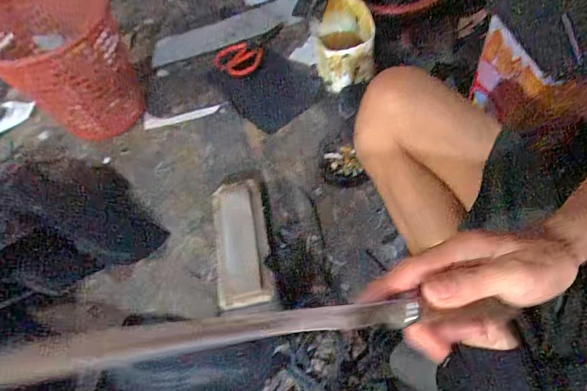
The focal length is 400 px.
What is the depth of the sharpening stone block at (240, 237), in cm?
68.8
